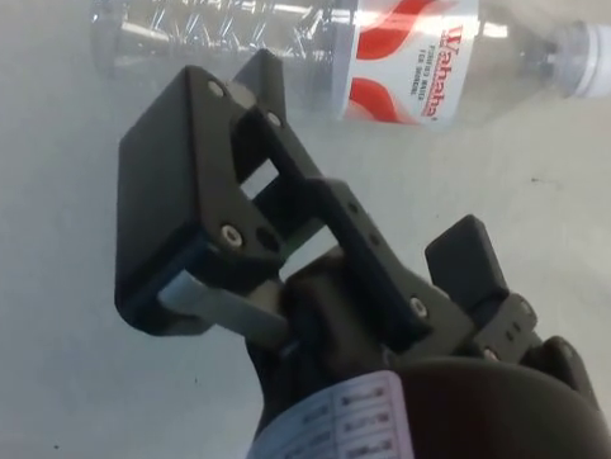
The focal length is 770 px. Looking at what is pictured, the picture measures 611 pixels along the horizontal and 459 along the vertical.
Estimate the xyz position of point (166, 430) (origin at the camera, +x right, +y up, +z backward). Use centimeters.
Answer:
(-10.1, -14.6, -55.3)

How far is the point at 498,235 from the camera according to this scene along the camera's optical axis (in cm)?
45.0

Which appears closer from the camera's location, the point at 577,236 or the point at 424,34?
the point at 424,34

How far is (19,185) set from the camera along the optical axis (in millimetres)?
424

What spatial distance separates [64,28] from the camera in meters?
0.372

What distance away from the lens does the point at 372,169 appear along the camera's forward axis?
422mm

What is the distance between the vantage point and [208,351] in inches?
19.86

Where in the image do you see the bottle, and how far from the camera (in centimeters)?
(368, 36), 31.5 centimeters

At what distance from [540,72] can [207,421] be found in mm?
330

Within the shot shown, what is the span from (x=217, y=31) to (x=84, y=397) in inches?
12.06

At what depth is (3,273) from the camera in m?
0.461

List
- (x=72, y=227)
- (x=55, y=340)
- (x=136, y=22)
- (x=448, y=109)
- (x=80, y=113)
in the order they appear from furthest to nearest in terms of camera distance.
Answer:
(x=55, y=340), (x=72, y=227), (x=80, y=113), (x=448, y=109), (x=136, y=22)

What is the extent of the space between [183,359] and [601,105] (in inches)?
11.57

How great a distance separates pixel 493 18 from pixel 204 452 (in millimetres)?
384

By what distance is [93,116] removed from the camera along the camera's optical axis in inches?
15.72

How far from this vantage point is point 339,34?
12.64 inches

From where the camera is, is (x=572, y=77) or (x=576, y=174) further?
(x=576, y=174)

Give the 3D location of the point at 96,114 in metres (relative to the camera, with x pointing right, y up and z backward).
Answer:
(-0.108, 0.060, -0.399)
